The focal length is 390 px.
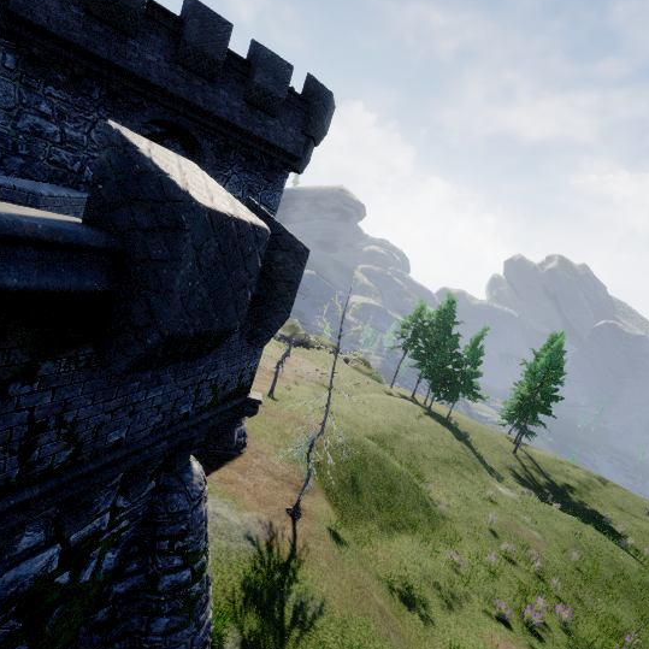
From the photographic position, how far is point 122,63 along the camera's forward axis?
10876 millimetres

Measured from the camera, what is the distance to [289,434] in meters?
20.0

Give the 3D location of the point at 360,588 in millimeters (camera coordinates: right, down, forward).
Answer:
(1128, 8581, 13029)

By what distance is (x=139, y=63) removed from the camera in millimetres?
11125

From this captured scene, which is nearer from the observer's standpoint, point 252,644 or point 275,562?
point 252,644

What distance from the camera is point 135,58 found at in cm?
1103

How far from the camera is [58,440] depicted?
372cm

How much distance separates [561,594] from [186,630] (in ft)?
65.5

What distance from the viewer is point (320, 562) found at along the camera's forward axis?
514 inches

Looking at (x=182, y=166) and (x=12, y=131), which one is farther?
(x=12, y=131)

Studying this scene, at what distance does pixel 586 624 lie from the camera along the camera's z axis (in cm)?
1727

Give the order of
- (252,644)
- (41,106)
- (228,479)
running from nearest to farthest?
(252,644) → (41,106) → (228,479)

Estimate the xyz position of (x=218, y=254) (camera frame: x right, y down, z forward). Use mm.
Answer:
(-1065, -701, 3758)

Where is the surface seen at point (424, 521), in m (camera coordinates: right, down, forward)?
(5.03, 10.05, 20.45)

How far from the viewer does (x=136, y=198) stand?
138 inches

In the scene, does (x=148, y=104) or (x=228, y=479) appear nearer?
(x=148, y=104)

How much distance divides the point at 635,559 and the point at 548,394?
16.7 metres

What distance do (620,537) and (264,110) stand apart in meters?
40.5

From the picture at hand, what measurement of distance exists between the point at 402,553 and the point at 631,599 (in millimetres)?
15099

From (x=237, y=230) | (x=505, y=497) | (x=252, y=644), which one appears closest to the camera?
(x=237, y=230)

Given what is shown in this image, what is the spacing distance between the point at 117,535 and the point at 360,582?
994 cm

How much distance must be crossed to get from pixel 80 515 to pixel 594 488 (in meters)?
49.2

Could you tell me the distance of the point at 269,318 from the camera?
6.52 metres
